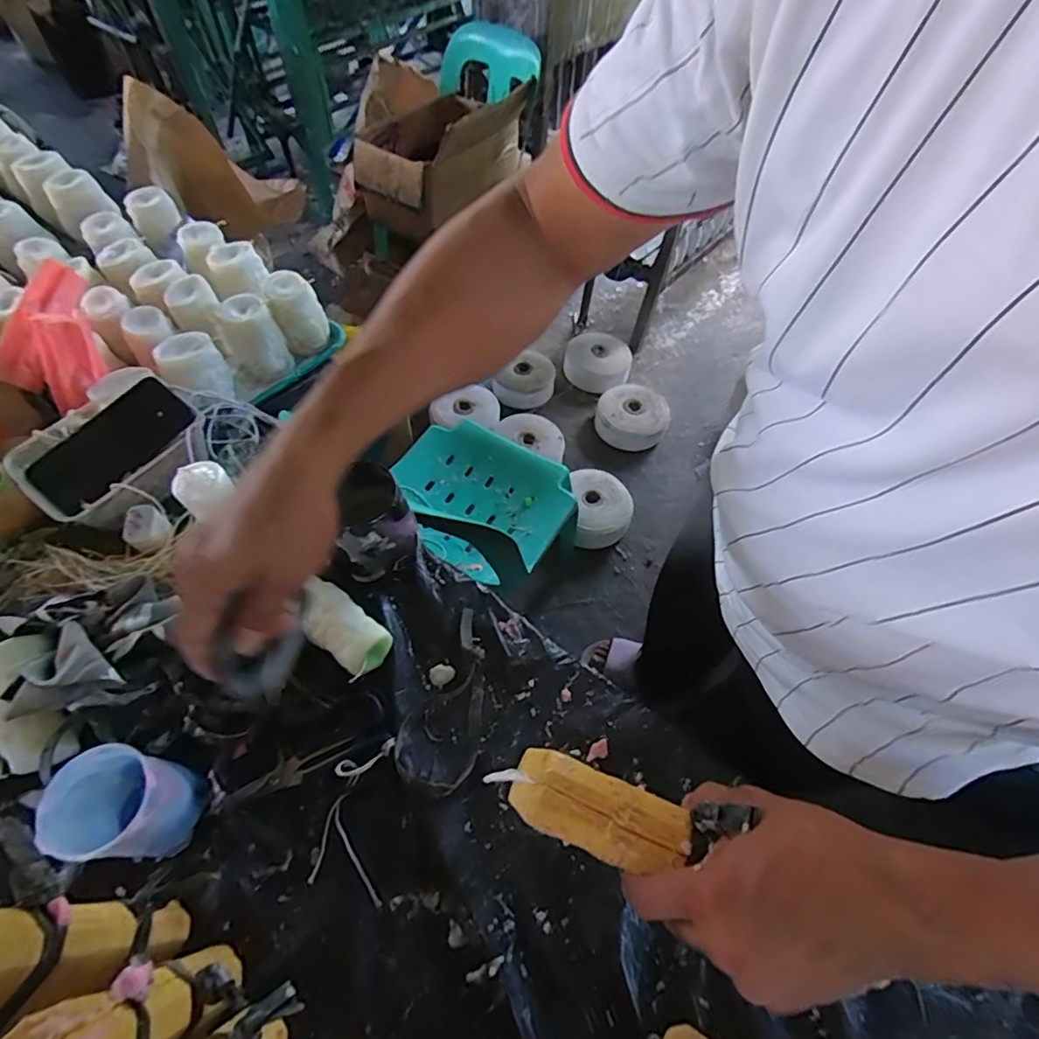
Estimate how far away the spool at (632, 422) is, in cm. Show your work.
Opposite edges: (593, 417), (671, 417)
Real size ≈ 23.6 cm
Size in the image = 671 - 593 = 78 px
Focal length ≈ 540 px
Distance from the camera = focal length * real size / size in the image = 540 * 23.6 / 78 = 163.4 cm
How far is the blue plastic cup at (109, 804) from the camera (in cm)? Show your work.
Opposite edges: (37, 804), (205, 802)
Real size ≈ 13.2 cm
Size in the image = sqrt((205 - 37)^2 + (804 - 802)^2) = 168 px
Distance from the camera = focal length * real size / size in the image = 540 * 13.2 / 168 = 42.4 cm
